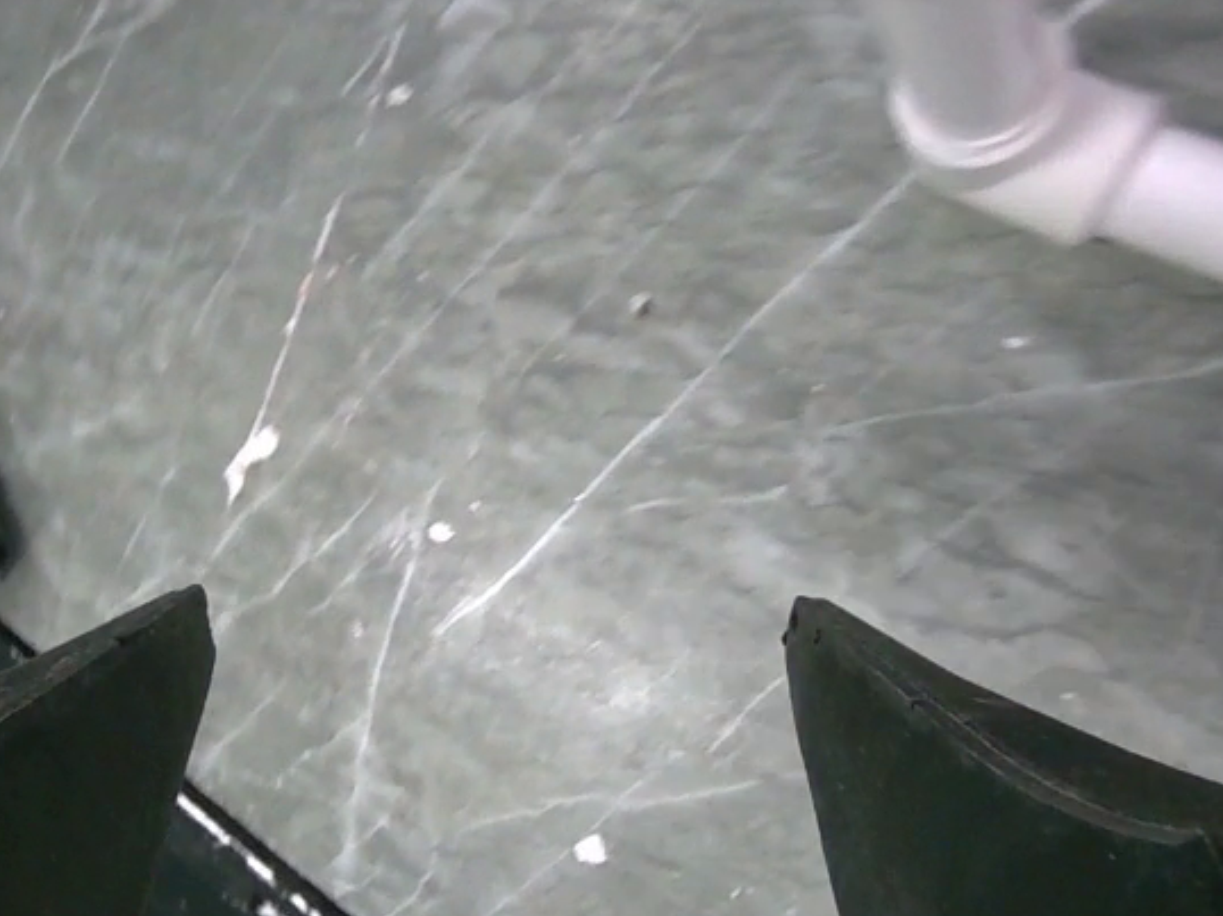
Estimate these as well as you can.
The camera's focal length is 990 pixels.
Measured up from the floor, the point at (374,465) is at 0.0 inches.
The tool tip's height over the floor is 5.4 inches.
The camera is 10.5 inches above the floor.
